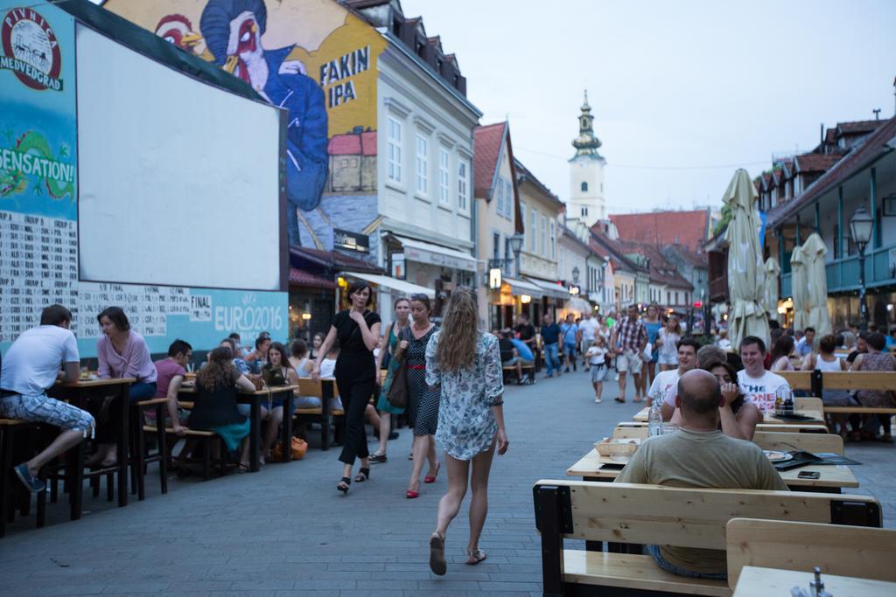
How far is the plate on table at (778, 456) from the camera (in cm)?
482.8
